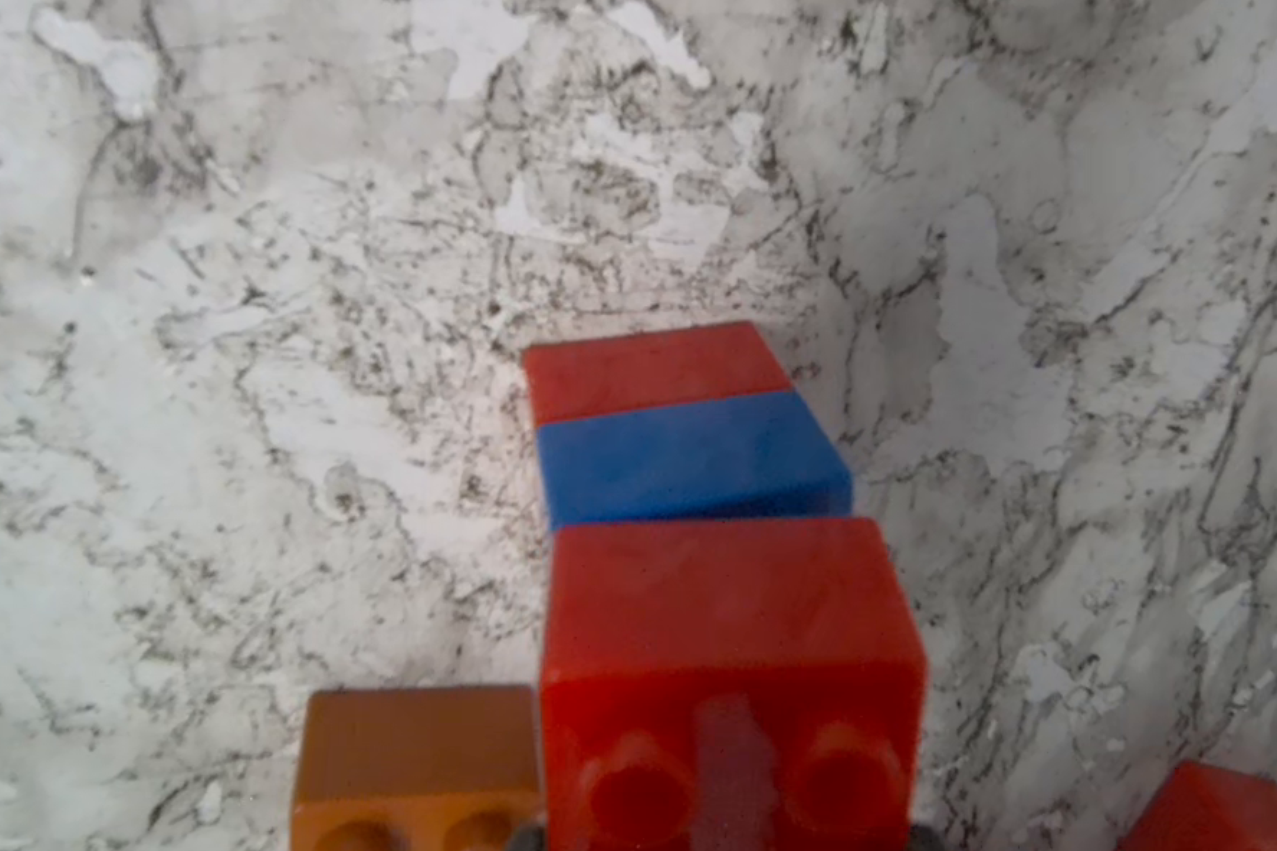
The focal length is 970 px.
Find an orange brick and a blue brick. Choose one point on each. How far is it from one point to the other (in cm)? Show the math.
Orange brick: pixel (420, 765), depth ~ 13.1 cm
Blue brick: pixel (737, 453), depth ~ 10.2 cm
Offset in the image plane ~ 6.0 cm
Depth offset = 13.1 - 10.2 = 2.9 cm
Distance = sqrt(offset in the image plane**2 + depth offset**2) = sqrt(6.0**2 + 2.9**2) = 6.7 cm
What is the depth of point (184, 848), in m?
0.14
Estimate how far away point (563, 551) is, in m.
0.09
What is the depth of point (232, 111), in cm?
10.7
